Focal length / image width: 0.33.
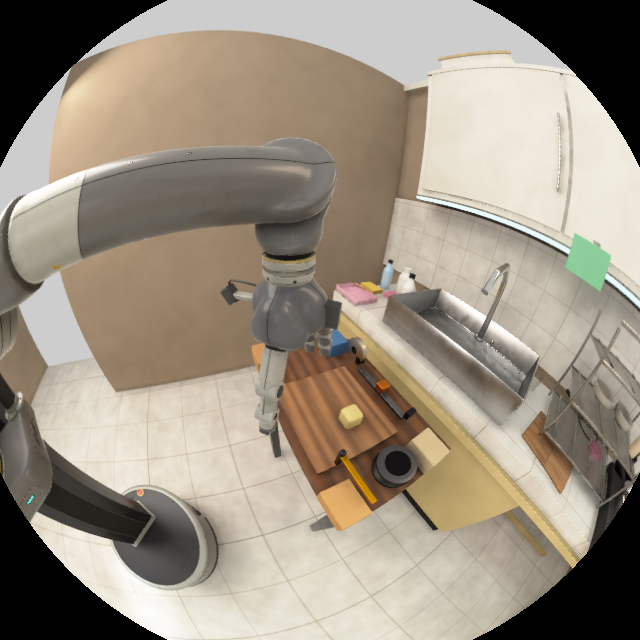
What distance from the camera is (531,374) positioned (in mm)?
558

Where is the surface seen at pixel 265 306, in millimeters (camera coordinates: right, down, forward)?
(-57, -14, 217)

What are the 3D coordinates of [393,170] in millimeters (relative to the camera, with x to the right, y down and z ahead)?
(620, -1261, 1422)

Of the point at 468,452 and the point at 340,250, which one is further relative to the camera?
the point at 340,250

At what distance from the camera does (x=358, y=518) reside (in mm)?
290

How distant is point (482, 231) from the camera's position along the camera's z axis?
1.010 metres

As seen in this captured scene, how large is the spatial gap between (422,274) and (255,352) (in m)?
1.422

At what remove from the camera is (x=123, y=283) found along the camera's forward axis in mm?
954

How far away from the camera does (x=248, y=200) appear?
140mm

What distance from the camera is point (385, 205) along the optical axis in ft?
5.198

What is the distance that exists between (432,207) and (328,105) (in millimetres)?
1065

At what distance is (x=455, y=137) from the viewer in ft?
2.435

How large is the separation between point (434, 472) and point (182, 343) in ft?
5.955

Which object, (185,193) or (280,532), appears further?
(280,532)

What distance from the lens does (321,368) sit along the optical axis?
744 millimetres

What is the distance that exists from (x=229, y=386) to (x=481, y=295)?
200.5 centimetres

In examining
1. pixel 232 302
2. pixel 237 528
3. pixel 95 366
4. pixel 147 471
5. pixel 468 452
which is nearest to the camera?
pixel 232 302

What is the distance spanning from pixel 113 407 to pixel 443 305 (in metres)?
2.640

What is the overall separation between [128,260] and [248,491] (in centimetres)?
158.1

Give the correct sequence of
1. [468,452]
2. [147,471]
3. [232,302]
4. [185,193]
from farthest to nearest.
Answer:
[147,471]
[468,452]
[232,302]
[185,193]

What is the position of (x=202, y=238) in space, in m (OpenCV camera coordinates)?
(-0.723, -0.501, 1.112)

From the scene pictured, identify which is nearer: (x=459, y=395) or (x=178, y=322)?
(x=459, y=395)

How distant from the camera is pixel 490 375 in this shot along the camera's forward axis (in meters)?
0.535
